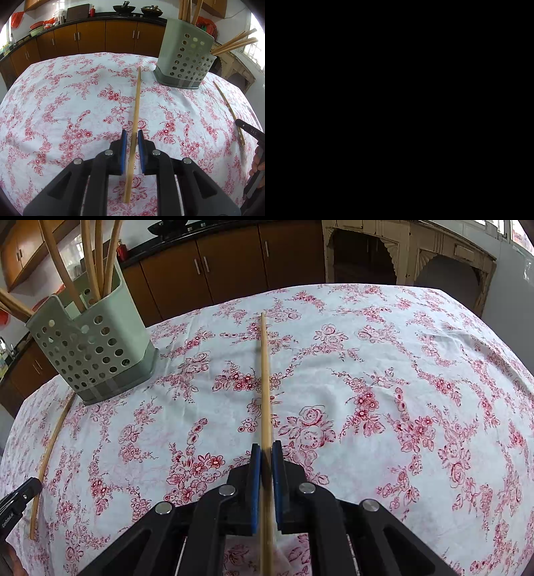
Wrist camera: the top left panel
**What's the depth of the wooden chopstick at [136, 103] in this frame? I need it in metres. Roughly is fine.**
About 0.16 m

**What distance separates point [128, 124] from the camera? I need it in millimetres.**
About 140 mm

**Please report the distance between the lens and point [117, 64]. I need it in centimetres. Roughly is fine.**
About 24 cm

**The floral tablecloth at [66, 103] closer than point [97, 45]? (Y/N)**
Y

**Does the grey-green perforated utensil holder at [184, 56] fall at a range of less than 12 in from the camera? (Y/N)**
Y

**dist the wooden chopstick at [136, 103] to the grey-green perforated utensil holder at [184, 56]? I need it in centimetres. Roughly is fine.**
About 13 cm

